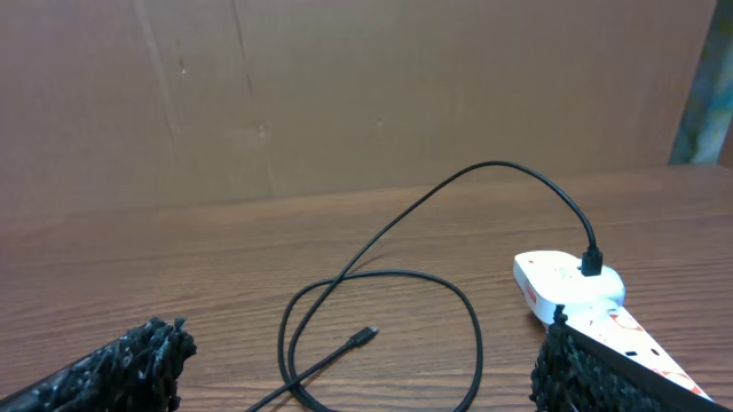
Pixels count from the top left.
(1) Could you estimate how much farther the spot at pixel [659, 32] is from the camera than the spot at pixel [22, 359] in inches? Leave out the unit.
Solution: 6.7
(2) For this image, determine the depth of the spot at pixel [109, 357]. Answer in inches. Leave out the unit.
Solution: 2.8
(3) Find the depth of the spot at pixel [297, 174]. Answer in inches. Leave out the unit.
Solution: 24.7
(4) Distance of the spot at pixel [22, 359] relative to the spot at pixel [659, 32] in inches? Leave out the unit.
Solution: 34.1
